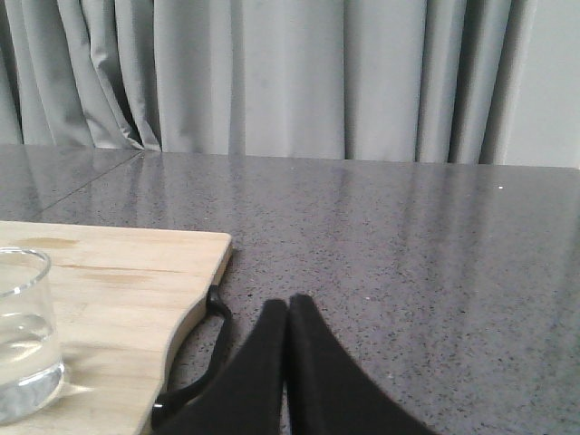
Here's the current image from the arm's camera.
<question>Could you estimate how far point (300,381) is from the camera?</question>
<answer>about 0.084 metres</answer>
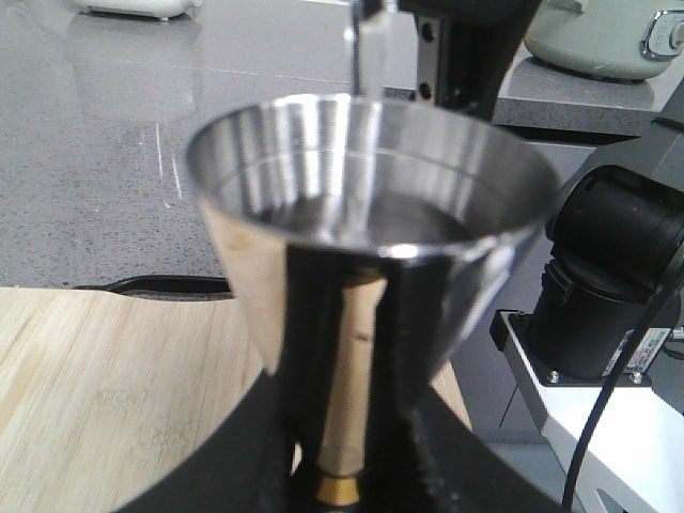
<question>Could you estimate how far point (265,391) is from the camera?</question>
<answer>about 0.077 metres</answer>
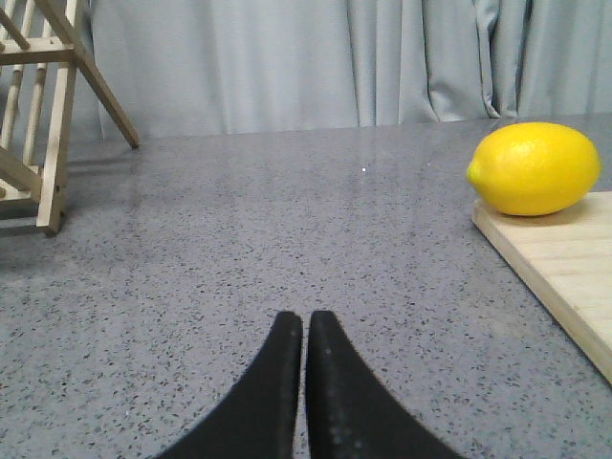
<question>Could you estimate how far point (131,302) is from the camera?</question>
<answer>about 0.300 metres</answer>
